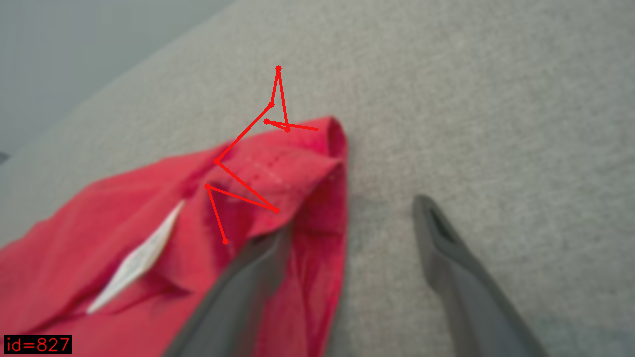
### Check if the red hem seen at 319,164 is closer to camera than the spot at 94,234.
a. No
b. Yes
b. Yes

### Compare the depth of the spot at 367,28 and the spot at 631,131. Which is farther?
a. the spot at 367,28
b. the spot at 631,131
a. the spot at 367,28

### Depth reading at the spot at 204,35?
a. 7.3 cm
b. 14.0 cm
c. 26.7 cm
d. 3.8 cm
c. 26.7 cm

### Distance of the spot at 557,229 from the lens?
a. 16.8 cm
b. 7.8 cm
b. 7.8 cm

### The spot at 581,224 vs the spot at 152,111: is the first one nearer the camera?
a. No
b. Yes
b. Yes

